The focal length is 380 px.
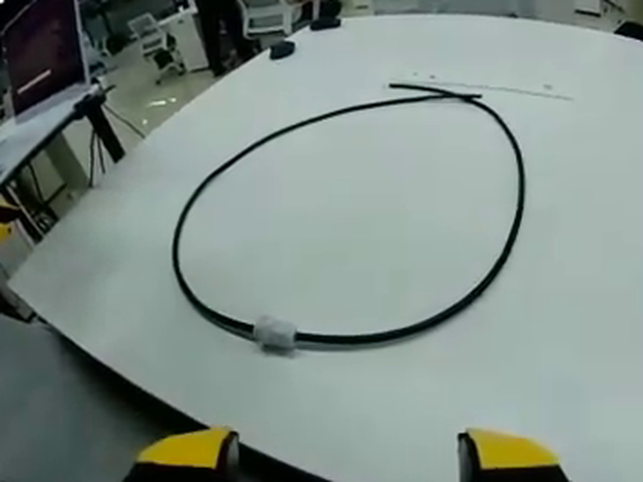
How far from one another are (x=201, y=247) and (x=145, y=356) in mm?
130

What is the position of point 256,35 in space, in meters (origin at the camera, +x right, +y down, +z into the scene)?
(-0.522, -1.578, 2.608)

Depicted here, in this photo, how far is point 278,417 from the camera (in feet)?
0.770

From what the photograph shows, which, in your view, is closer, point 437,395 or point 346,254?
point 437,395

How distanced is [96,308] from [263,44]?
3433mm

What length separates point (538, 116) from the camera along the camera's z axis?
0.434m

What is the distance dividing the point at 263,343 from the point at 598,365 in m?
0.244

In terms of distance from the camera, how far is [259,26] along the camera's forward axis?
2.545 meters

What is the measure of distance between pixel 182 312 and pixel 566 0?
303.9 centimetres

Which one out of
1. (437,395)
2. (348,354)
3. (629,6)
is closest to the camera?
(437,395)

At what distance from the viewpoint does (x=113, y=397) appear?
0.280 meters

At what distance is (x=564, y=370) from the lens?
205 mm

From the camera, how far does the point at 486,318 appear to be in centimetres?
25.1

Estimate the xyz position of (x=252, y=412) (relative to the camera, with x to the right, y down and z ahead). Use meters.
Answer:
(-0.049, 0.116, 0.242)

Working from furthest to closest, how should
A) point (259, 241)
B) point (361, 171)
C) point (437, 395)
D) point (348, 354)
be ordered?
point (361, 171) → point (259, 241) → point (348, 354) → point (437, 395)

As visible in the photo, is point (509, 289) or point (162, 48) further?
point (162, 48)

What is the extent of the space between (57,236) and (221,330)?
1.346 ft

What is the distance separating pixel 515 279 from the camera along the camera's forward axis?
0.267 meters

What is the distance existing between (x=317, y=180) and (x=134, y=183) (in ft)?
1.028

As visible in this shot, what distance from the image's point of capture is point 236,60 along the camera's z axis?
3.610m

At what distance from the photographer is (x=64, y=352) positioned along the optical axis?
32.2cm

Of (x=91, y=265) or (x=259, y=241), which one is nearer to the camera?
(x=259, y=241)

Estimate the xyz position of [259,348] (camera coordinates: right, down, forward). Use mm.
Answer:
(-47, 81, 279)
